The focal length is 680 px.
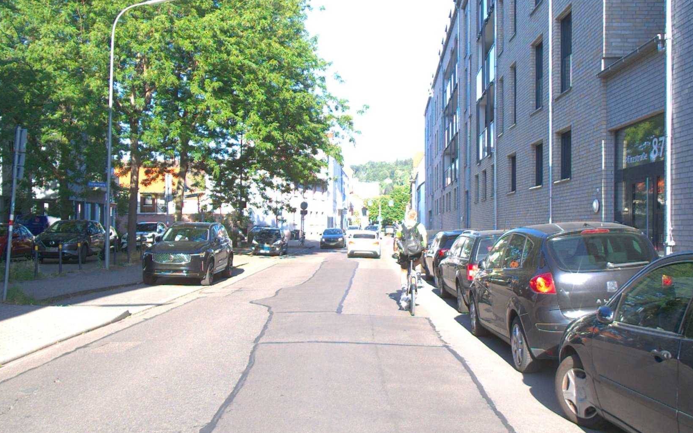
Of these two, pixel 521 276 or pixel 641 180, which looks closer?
pixel 521 276

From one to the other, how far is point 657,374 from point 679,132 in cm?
823

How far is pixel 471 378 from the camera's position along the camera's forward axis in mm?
7108

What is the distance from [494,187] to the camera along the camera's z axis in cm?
2800

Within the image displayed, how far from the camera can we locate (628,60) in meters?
13.2

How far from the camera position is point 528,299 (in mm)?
7467

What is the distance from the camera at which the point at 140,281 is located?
20.6m

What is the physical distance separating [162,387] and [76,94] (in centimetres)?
1887

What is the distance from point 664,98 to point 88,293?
1291 centimetres

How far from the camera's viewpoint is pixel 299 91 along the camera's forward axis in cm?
3240

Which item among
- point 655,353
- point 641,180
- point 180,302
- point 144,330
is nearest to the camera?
point 655,353

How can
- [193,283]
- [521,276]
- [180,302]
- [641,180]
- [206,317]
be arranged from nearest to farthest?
[521,276]
[206,317]
[641,180]
[180,302]
[193,283]

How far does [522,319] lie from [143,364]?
4368 millimetres

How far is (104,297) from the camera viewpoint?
1574 centimetres

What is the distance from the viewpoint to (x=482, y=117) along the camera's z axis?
32.9 metres

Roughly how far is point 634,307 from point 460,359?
3.46 meters

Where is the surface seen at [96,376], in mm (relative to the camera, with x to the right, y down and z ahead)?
(-2699, 1645, 7362)

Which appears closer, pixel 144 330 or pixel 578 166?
pixel 144 330

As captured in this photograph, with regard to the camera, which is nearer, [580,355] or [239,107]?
[580,355]

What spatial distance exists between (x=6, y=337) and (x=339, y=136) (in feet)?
85.9

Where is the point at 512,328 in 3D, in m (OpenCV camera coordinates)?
(1.97, 1.27, 8.11)

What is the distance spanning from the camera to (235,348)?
873cm

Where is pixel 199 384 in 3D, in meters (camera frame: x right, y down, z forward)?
(-1.48, 1.61, 6.87)
